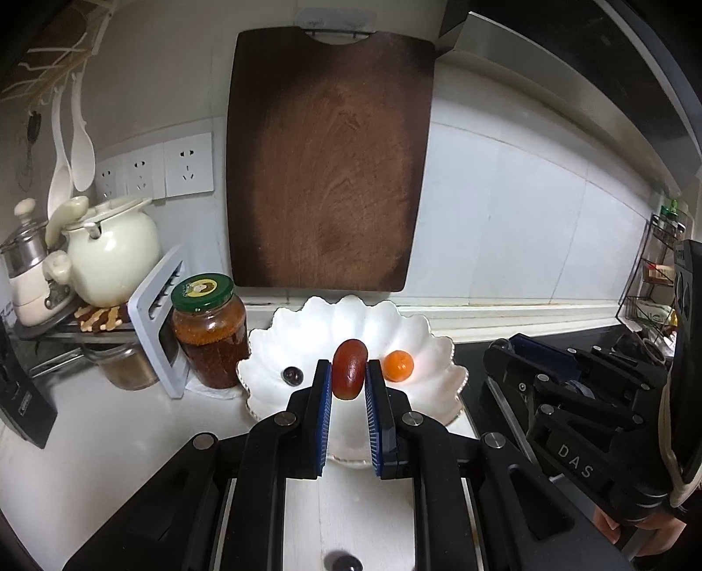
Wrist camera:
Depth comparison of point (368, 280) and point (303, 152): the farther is point (368, 280).
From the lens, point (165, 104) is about 25 centimeters away.
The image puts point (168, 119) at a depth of 27 centimeters.
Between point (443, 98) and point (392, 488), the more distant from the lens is point (443, 98).
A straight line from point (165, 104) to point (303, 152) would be 25 centimeters long.
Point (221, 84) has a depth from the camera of 26 centimeters.
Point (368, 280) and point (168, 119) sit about 41 centimeters from each other.
